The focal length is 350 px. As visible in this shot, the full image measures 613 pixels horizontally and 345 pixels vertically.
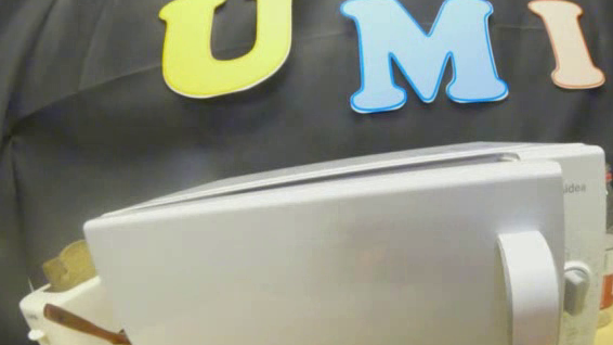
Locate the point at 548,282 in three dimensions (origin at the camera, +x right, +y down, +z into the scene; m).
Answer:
(0.094, 0.050, 0.106)

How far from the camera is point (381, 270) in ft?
0.501

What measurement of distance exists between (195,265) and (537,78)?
2.794 feet

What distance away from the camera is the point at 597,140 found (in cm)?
63.2

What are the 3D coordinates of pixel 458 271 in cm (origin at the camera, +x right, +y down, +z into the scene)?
(6.8, 5.2, 14.0)

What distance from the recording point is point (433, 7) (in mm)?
718

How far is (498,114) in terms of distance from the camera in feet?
2.272

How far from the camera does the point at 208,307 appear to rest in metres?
0.195

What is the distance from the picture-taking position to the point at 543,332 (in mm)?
107

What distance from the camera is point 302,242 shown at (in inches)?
6.46

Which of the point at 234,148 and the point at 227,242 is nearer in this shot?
the point at 227,242

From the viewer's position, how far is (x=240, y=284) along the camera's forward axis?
7.16 inches

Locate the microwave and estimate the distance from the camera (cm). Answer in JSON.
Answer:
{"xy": [338, 291], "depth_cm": 16.2}

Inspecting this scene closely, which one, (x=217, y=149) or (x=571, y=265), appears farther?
(x=217, y=149)

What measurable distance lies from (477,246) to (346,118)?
60.4 cm

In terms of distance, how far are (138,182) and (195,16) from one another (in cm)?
44.5

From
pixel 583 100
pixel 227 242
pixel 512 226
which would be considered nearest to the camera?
pixel 512 226

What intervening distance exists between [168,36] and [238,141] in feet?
1.205
